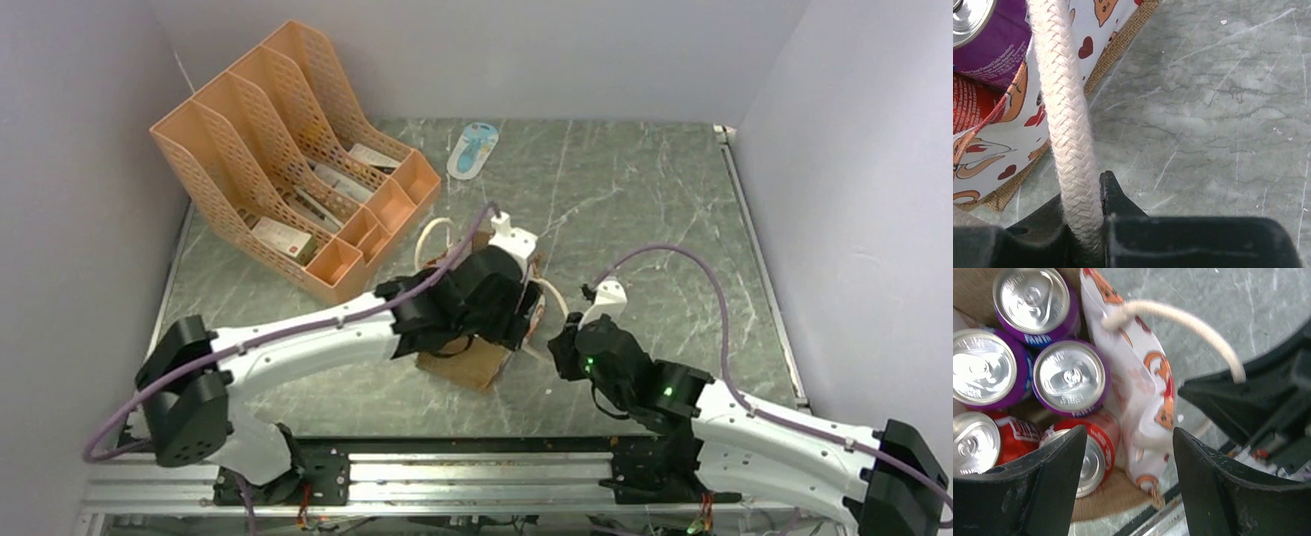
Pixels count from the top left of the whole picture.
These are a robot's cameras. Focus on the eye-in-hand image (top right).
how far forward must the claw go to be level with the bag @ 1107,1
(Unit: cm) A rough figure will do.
11
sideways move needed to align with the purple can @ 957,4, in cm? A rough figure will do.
7 left
